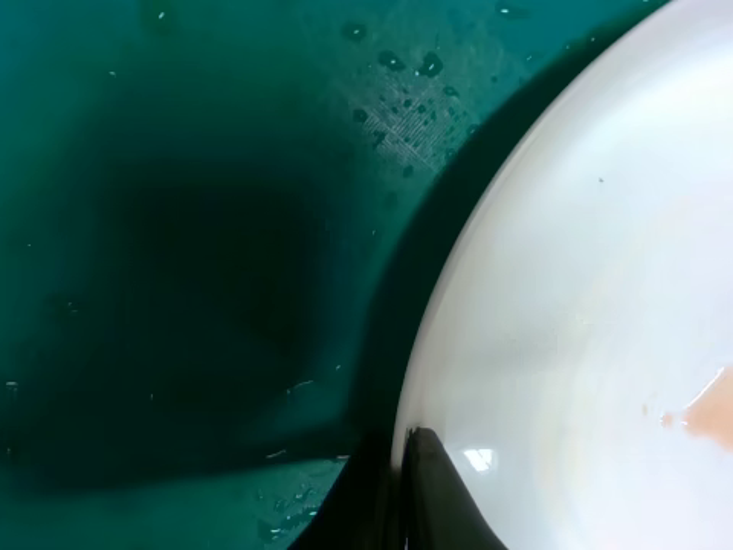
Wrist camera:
Operator: Side offset from my fingertips to the plate at (x=646, y=292) (centimeters)? No need to be exact. Answer in JSON. Positive means left.
Robot: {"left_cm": -5}
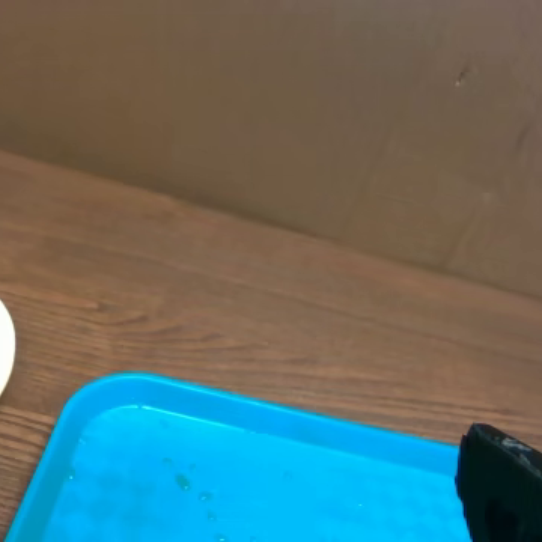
Operator: Side offset from my fingertips to the tray at (x=184, y=461) (centimeters)? No need to be exact. Answer in JSON. Count left as positive.
Robot: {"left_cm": 2}
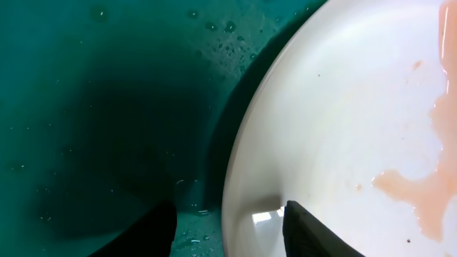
Operator: Side offset from my fingertips to the plate at (x=337, y=127) (centimeters)? No need to be exact. Answer in JSON. Positive means left.
Robot: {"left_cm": -5}
